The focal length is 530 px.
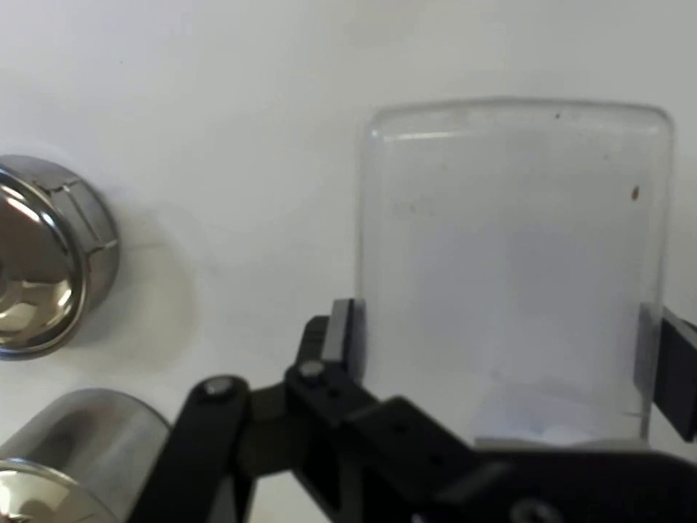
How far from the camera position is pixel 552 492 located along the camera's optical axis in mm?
82

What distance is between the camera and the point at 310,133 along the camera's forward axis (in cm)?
24.8

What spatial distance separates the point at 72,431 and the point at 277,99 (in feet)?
0.642

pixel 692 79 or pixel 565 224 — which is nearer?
pixel 565 224

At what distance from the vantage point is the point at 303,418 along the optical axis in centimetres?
10.9

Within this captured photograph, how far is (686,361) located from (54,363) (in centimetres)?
31.3

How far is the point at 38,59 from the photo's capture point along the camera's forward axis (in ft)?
0.852

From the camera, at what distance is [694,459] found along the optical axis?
264mm

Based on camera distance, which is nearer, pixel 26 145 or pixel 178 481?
pixel 178 481

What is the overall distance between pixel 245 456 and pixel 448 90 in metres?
0.179

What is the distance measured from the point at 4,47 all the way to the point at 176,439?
245 millimetres

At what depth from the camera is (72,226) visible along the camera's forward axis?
25.1 cm

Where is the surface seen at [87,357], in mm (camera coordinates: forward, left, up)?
(310, 145, -54)

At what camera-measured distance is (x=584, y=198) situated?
17.5cm

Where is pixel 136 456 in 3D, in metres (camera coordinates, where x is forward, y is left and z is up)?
(0.289, 0.111, -0.102)

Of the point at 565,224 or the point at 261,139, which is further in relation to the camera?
the point at 261,139

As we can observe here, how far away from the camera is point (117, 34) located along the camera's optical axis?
9.81 inches

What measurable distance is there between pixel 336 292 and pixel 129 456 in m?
0.138

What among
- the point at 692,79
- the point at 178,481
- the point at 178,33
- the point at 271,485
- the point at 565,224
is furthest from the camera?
the point at 271,485

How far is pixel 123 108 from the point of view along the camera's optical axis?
260mm

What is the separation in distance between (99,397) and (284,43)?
0.702 feet

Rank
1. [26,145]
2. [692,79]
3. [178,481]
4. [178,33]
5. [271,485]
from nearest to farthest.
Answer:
[178,481] < [692,79] < [178,33] < [26,145] < [271,485]

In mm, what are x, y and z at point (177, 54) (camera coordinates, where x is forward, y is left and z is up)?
(247, 76, 93)
